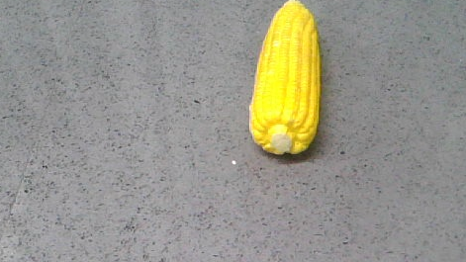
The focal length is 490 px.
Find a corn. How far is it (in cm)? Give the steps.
Position in the image: (286, 98)
Opposite edges: (256, 74), (319, 78)
Size in pixels = sqrt((319 - 256)^2 + (78 - 74)^2) = 63 px
True size ≈ 4.8 cm
Distance from the camera = focal length * true size / size in pixels = 490 * 4.8 / 63 = 37.3 cm
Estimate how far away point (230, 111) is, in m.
0.40
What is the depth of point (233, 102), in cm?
40.8
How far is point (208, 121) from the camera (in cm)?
39.3
